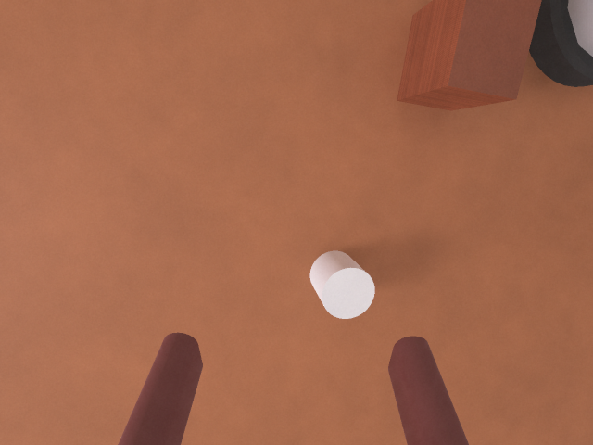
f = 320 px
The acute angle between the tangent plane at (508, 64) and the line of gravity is 90 degrees.
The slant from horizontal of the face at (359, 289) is 0 degrees.
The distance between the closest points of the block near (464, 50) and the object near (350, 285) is 9.1 cm.
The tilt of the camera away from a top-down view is 17 degrees.
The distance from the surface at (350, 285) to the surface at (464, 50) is 11.6 cm.
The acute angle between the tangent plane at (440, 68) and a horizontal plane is 90 degrees.
